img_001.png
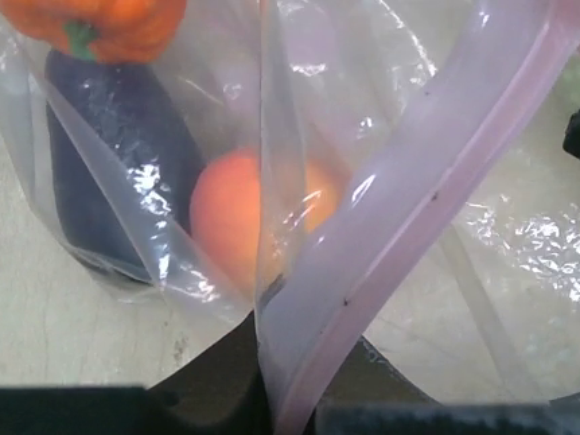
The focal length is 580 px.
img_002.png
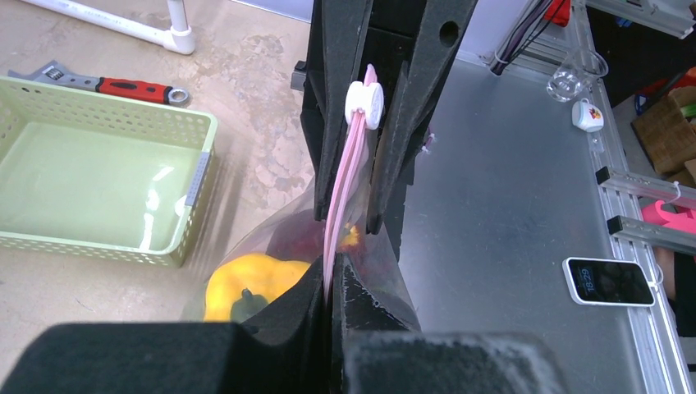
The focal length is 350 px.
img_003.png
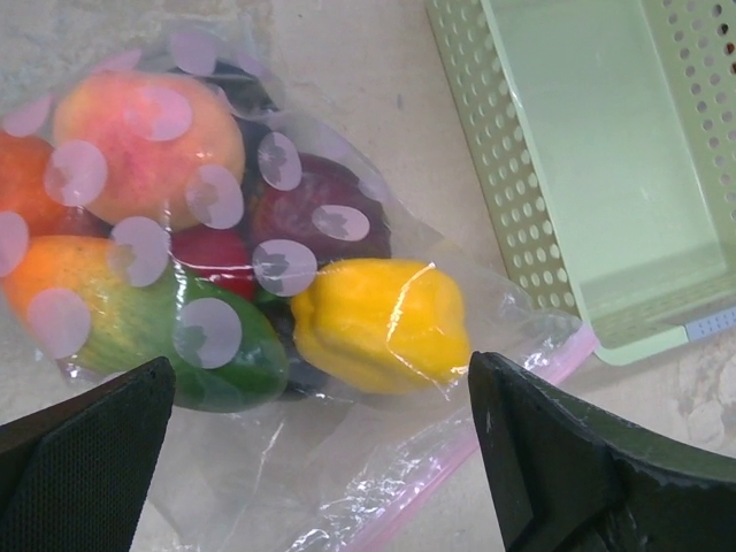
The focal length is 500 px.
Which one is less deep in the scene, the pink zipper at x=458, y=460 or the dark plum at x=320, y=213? the dark plum
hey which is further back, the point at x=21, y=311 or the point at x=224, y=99 the point at x=224, y=99
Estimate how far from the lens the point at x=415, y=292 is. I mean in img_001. approximately 365 millimeters
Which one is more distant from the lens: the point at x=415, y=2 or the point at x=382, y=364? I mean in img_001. the point at x=415, y=2
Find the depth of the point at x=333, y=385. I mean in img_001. approximately 80 millimeters
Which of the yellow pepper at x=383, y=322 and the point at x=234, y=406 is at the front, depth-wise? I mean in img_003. the point at x=234, y=406
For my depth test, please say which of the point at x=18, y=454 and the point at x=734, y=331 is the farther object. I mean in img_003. the point at x=734, y=331
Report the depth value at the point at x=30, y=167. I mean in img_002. approximately 482 millimeters
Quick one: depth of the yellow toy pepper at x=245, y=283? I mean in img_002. approximately 192 millimeters
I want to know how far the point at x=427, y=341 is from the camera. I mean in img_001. approximately 369 millimeters
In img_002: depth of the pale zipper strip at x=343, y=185 approximately 122 millimeters
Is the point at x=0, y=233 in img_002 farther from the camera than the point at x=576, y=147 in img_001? yes
